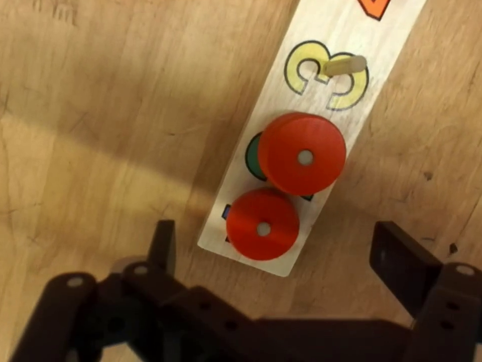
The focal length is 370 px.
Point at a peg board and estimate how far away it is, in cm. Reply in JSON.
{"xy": [341, 29], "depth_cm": 17.0}
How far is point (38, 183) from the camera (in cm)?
19.8
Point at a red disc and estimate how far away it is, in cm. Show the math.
Pixel: (262, 221)
Edge pixels: (228, 236), (296, 213)
Apparent span = √((296 − 228)² + (236 − 213)²) = 72 px
Real span ≈ 3.5 cm
Depth = focal length × real span / apparent span = 370 × 3.5 / 72 = 18.0 cm
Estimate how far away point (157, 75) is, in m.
0.185
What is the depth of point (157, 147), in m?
0.193
